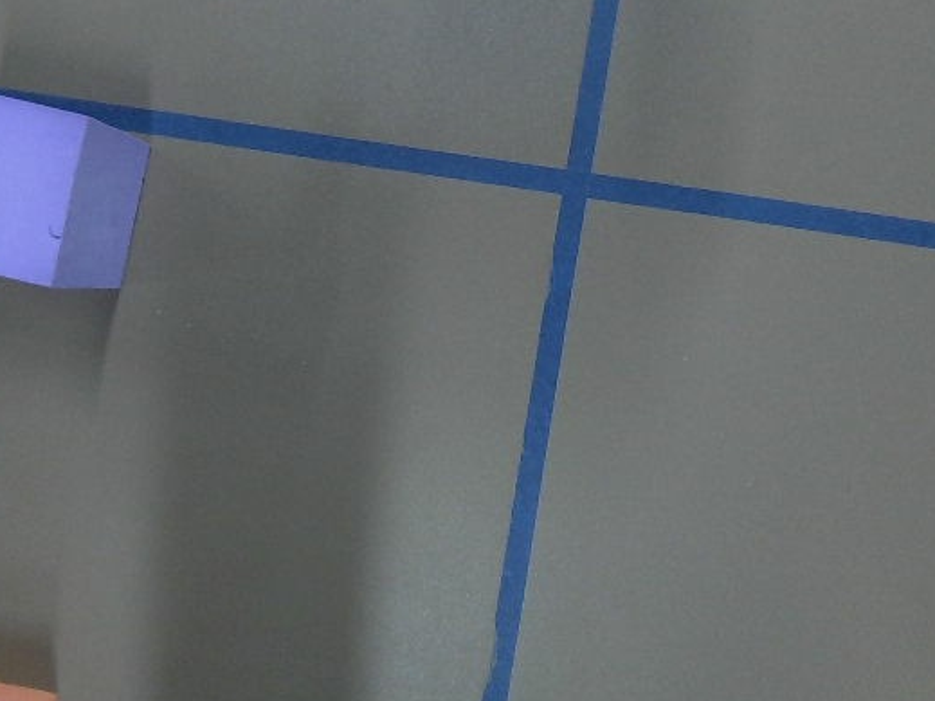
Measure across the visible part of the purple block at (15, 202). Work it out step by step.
Physical size ≈ 5.9 cm
Edges: (0, 273), (37, 105)
Apparent size = √((37 − 0)² + (273 − 105)²) = 172 px
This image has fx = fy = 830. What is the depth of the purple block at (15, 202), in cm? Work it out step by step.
Depth = focal length × physical size ÷ apparent size = 830 × 5.9 ÷ 172 = 28.5 cm
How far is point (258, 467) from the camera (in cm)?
34.1
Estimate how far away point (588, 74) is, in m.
0.335
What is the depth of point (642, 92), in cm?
33.4
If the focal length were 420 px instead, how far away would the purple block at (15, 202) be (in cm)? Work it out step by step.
Depth = focal length × physical size ÷ apparent size = 420 × 5.9 ÷ 172 = 14.4 cm
